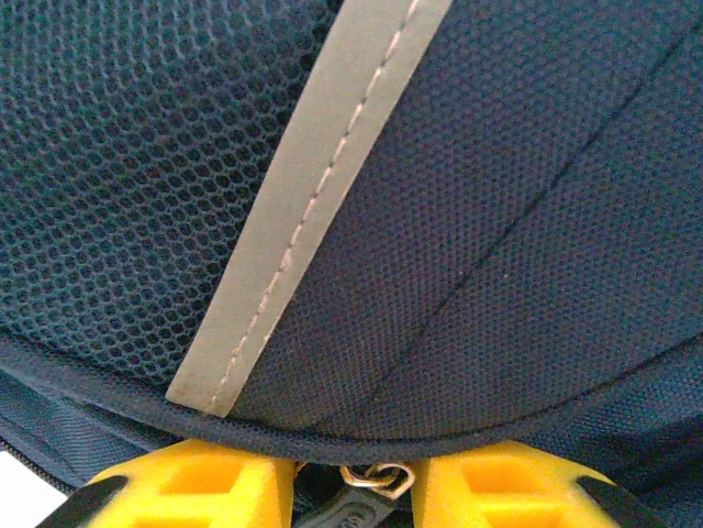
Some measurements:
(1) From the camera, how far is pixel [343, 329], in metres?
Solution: Close to 0.064 m.
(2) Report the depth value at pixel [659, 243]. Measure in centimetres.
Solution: Around 6.1 cm.
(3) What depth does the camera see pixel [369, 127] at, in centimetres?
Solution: Roughly 5.7 cm.
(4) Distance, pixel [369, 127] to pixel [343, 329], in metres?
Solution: Just about 0.029 m.
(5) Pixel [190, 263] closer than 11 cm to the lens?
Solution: Yes
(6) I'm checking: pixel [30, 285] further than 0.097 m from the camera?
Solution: No
